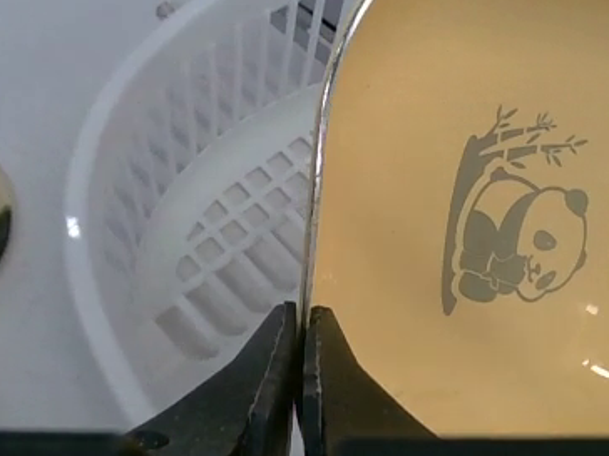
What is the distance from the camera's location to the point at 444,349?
19.1cm

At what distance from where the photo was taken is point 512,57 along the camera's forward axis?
18.2 centimetres

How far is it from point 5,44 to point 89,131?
23.6cm

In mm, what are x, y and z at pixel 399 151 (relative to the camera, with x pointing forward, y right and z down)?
(175, 25, -21)

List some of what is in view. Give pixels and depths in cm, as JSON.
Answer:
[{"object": "yellow panda plate", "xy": [581, 171], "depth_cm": 19.6}, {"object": "bin", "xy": [213, 221], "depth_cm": 48.1}]

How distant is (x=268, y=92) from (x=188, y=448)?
17.27 inches

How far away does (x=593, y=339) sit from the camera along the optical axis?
0.681 ft

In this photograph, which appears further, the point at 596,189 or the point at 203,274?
the point at 203,274

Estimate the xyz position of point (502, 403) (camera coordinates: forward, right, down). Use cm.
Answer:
(19.5, 6.0, 5.3)

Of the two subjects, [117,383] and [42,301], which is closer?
[117,383]

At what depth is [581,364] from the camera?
0.205 metres

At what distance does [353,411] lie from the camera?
0.276 ft

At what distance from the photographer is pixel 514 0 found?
176 mm

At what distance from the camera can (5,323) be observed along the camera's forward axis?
0.433 meters

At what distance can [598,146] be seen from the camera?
0.197 meters

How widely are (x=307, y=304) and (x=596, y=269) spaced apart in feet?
0.374

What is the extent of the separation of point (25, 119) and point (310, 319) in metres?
0.429

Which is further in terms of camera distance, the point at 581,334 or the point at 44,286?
the point at 44,286
